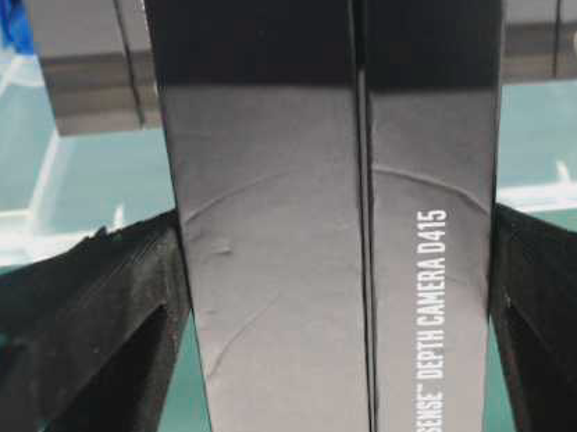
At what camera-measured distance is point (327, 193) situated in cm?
15.0

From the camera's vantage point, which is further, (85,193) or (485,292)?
(85,193)

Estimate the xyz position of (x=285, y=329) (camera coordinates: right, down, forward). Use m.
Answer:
(0.000, 0.021, 0.164)

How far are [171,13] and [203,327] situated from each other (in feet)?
0.192

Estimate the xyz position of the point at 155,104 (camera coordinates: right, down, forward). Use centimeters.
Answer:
(-4.9, -4.1, 32.6)

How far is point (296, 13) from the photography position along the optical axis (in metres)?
0.135

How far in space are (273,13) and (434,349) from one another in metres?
0.070

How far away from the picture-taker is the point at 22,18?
15.42 inches

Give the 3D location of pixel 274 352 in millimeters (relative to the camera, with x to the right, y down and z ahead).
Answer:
(-3, 25, 166)

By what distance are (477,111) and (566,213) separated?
0.374 metres

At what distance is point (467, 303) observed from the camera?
160mm

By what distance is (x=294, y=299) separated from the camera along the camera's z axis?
0.161 metres

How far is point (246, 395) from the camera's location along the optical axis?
0.560 ft

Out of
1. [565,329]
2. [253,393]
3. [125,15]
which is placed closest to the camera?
[565,329]

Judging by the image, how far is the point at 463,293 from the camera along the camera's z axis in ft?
0.523

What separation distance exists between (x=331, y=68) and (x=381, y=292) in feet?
0.143

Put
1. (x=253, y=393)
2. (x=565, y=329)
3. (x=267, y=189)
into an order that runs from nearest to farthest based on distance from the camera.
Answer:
(x=565, y=329)
(x=267, y=189)
(x=253, y=393)

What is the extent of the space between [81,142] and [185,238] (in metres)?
0.204

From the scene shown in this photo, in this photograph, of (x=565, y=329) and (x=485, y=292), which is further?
(x=485, y=292)

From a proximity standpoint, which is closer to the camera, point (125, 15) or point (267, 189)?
point (267, 189)

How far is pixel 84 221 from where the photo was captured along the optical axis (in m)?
0.303

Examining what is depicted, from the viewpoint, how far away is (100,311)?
0.127m
